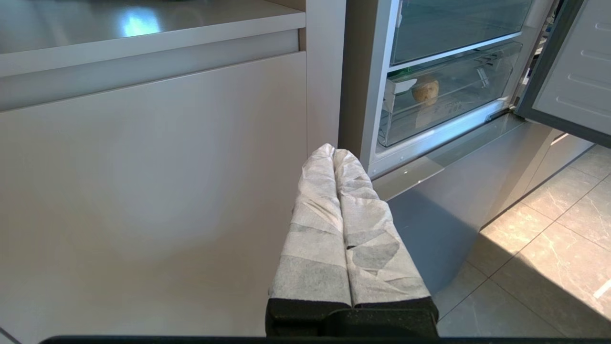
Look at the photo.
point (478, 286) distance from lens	1.34 metres.
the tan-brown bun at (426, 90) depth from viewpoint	0.63 metres.
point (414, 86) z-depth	0.60 metres.
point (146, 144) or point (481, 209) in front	Point (146, 144).
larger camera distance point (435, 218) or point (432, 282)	Point (432, 282).
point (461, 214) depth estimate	0.92 metres.
